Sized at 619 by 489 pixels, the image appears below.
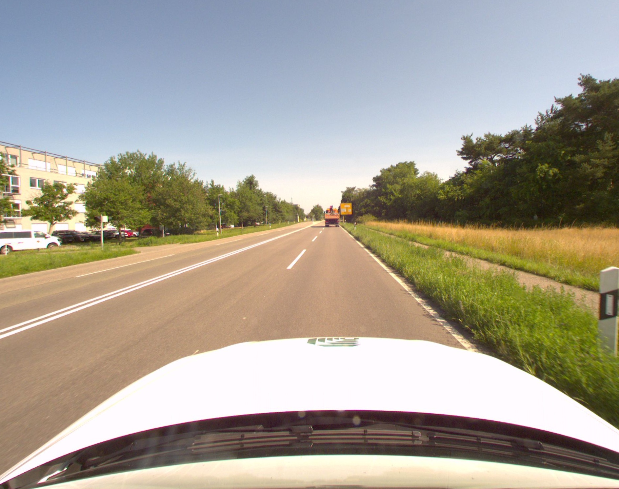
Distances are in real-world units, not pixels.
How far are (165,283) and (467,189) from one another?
43.8 m

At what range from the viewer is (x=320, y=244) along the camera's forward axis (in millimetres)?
18558

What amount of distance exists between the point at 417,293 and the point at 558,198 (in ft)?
127

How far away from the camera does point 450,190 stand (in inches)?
1827

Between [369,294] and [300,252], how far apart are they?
8.36 meters

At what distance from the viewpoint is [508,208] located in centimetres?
3660

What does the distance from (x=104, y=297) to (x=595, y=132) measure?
1782 inches

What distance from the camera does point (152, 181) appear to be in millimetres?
41764

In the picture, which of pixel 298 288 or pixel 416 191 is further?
pixel 416 191

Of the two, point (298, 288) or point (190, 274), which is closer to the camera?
point (298, 288)

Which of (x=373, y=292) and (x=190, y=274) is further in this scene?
(x=190, y=274)

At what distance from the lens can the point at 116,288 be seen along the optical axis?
7601 mm

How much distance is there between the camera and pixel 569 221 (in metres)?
31.7

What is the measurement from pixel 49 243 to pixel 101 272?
25860 millimetres

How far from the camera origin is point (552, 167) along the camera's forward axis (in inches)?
1266

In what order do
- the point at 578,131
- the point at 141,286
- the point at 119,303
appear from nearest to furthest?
the point at 119,303 < the point at 141,286 < the point at 578,131

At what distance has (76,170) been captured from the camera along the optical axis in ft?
189

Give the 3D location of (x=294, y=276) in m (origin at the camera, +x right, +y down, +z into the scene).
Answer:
(-0.37, 0.81, 8.56)

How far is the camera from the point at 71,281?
9.43m

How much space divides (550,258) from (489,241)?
396 cm

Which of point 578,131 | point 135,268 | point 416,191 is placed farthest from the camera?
point 416,191

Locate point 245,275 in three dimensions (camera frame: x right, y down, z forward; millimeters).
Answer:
(-1705, 798, 8836)

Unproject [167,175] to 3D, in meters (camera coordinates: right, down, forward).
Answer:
(-20.61, -10.10, 47.16)
